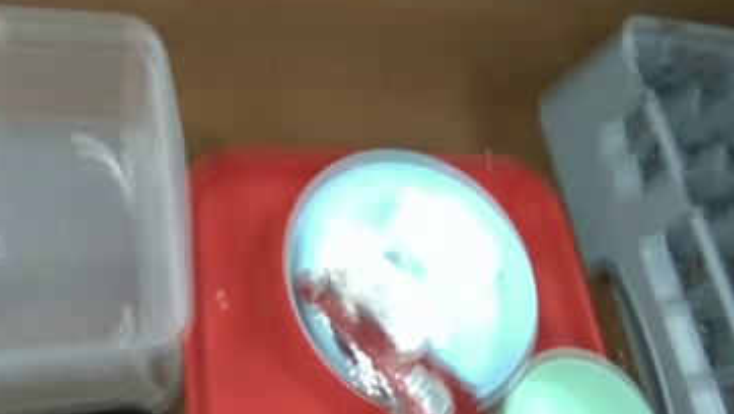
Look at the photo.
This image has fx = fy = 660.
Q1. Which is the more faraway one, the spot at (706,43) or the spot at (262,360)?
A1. spot at (706,43)

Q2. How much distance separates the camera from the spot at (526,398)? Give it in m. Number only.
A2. 0.450

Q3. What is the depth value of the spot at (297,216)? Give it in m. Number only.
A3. 0.437

